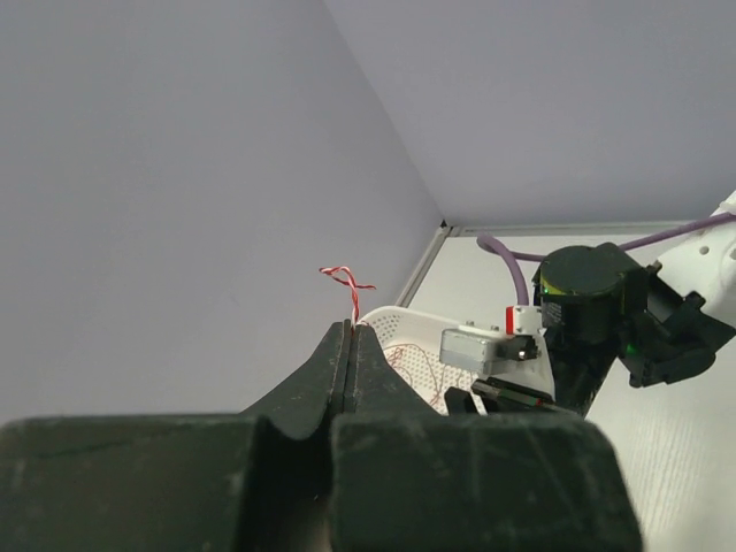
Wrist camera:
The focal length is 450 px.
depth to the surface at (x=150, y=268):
64 centimeters
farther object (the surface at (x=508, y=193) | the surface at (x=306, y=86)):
the surface at (x=508, y=193)
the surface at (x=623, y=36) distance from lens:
66 centimeters
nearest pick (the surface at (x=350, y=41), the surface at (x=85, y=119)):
the surface at (x=85, y=119)
